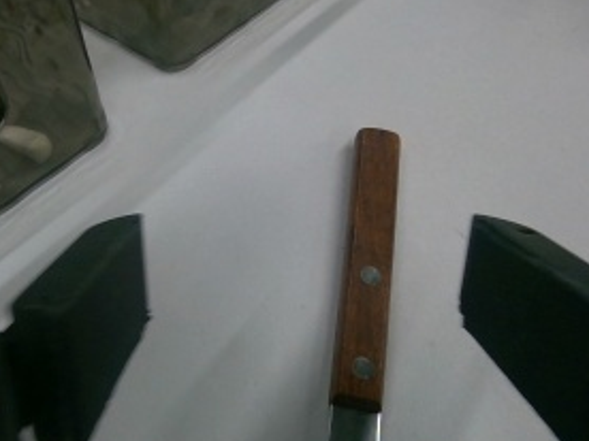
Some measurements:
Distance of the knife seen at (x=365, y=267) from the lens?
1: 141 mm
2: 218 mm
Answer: 1
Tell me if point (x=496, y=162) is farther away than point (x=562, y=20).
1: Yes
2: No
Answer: 2
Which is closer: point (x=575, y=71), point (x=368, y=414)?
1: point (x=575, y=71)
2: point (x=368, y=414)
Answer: 2
